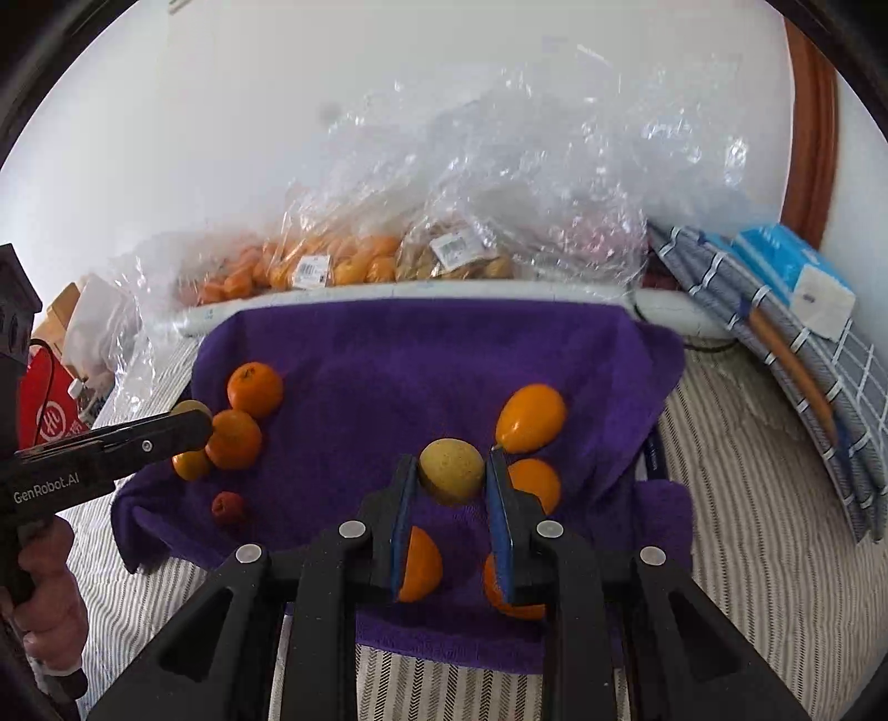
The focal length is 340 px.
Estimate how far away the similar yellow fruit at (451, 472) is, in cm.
11.8
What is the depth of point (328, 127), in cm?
29.5
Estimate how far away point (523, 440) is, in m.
0.169
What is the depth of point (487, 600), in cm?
13.0
